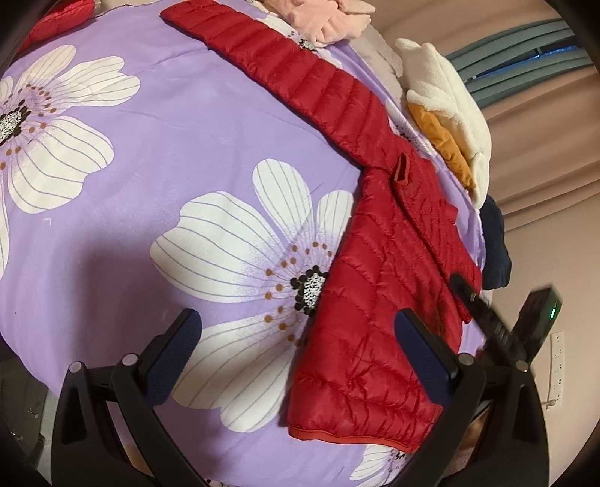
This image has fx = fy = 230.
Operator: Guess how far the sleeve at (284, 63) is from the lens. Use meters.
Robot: 0.232 meters
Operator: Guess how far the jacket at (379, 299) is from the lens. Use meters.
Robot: 0.214 meters
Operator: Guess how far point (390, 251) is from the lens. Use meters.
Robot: 0.249 meters
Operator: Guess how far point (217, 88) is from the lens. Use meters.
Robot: 0.179 meters
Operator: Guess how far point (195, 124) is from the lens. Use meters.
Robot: 0.156 meters
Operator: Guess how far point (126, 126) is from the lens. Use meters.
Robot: 0.117 meters
